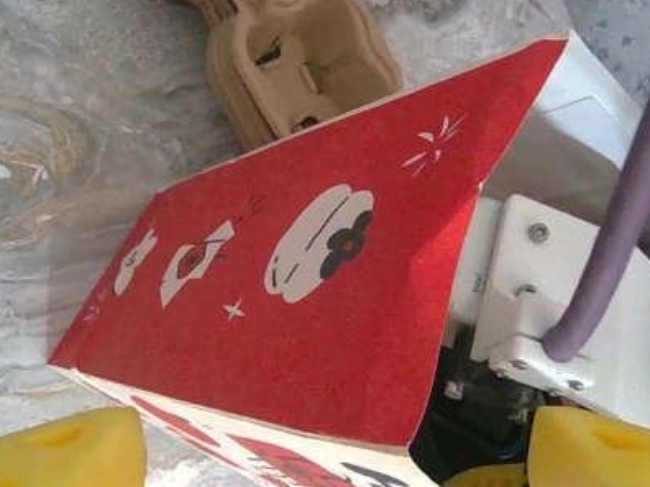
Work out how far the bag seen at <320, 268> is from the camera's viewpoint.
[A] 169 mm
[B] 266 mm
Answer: A
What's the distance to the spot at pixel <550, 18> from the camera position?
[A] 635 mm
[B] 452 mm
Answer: A
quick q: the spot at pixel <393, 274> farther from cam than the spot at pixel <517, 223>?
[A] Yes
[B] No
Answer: B
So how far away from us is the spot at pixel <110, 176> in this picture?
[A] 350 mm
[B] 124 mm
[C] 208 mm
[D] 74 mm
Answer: A
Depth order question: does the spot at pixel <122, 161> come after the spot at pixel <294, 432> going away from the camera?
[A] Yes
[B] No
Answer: A
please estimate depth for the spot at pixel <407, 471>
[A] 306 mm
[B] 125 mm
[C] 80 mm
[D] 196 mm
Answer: B
